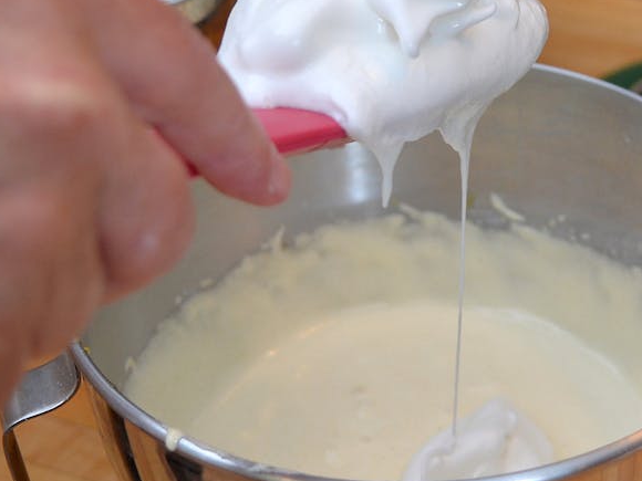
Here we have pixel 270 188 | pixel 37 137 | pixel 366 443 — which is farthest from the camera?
pixel 366 443

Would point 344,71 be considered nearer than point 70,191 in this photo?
No

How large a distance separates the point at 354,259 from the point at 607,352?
0.56ft

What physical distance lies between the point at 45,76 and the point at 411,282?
49cm

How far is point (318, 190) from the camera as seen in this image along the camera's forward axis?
2.58 ft

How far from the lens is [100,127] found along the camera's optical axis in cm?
37

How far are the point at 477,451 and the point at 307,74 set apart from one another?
0.24m

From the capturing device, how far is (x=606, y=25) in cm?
106

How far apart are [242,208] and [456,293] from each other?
154 millimetres

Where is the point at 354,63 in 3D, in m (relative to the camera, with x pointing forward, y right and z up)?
(0.53, 0.01, 0.08)

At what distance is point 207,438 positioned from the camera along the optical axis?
734 mm

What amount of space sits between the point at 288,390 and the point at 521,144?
0.20 metres

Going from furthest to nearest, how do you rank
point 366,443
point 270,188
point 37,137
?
1. point 366,443
2. point 270,188
3. point 37,137

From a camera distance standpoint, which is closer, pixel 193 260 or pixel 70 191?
pixel 70 191

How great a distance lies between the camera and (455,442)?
670 mm

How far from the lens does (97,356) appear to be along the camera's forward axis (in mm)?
637

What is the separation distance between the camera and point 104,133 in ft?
1.22

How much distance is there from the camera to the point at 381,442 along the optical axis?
2.36ft

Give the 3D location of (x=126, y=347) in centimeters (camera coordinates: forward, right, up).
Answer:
(69, -10, -6)

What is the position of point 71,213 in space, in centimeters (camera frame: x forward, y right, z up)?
(38, -7, 1)

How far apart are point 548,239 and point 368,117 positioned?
0.29 meters

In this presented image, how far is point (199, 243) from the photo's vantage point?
0.74 meters

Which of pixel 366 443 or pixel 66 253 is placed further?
pixel 366 443
